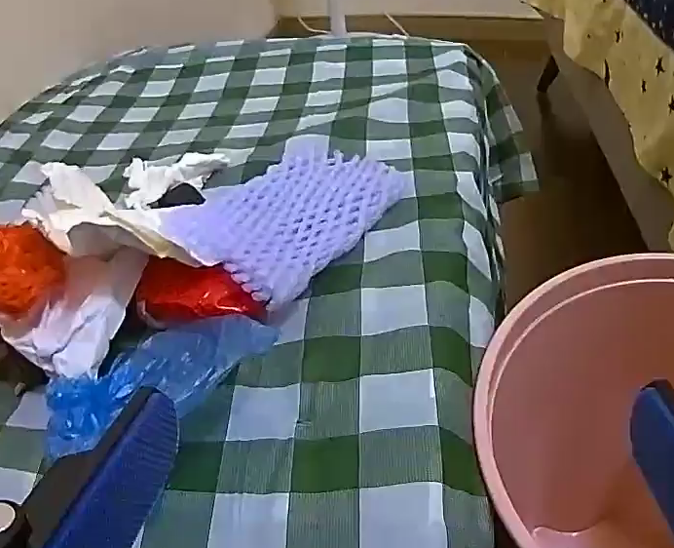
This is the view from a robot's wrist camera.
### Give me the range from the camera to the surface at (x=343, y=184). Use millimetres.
approx. 356 millimetres

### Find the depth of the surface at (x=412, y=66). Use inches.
approx. 21.3 inches

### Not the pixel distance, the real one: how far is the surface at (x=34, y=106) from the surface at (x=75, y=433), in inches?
approx. 18.6 inches

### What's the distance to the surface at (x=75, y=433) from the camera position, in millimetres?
approx. 221 millimetres

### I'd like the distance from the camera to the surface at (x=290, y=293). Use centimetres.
approx. 28.1 centimetres

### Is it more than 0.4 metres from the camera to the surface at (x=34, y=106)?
yes

